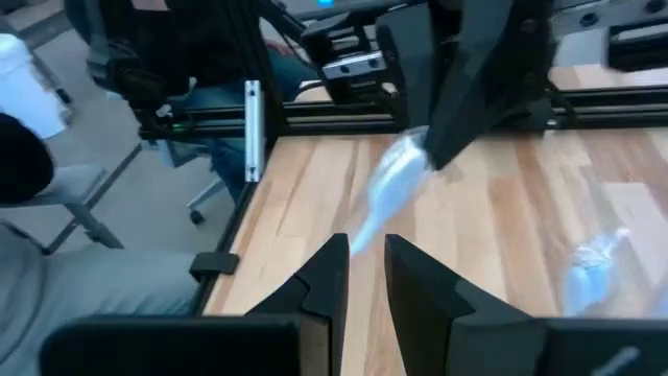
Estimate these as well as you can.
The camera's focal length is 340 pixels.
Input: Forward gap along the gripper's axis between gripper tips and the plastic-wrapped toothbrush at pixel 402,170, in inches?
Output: ~0.9 in
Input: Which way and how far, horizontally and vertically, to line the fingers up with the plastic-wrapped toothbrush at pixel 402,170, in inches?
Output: 0.6 in to the right, 0.7 in up
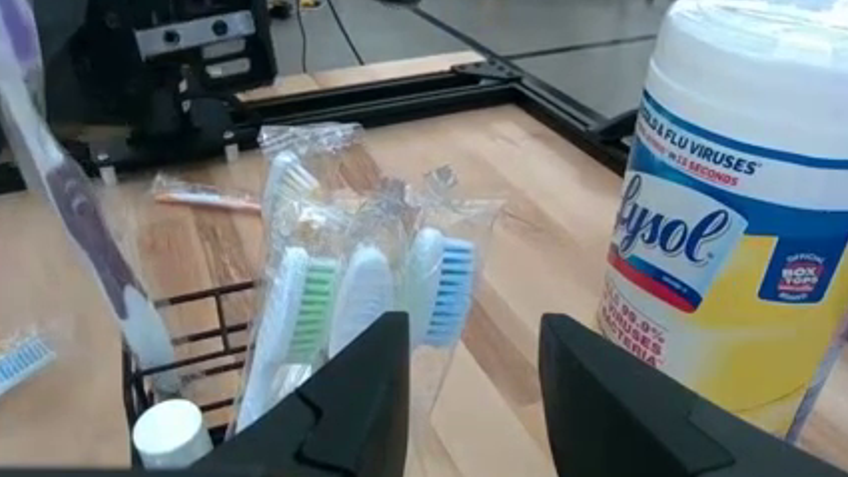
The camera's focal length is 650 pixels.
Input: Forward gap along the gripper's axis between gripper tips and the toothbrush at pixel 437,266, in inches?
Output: ~1.8 in
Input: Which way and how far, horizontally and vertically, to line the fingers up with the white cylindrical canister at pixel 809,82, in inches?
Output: 4.6 in to the right, 1.1 in up
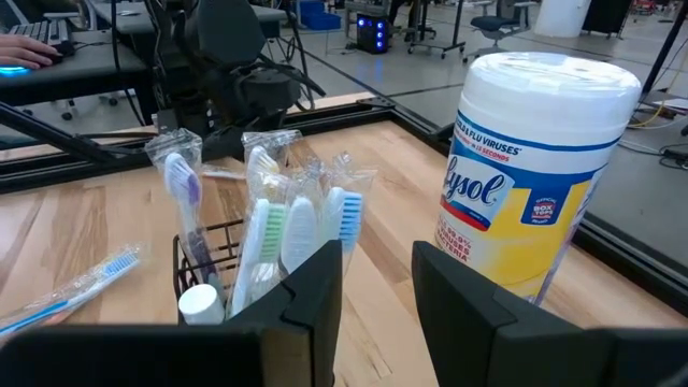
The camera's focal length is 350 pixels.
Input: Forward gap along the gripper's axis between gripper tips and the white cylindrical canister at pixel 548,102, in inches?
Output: ~4.4 in
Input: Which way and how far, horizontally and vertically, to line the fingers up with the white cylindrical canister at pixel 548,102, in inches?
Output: 4.3 in to the right, 1.4 in up
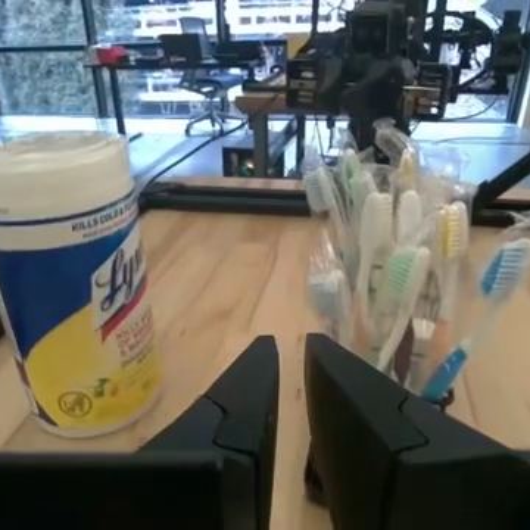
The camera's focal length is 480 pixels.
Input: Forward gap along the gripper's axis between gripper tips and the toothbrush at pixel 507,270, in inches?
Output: ~3.9 in
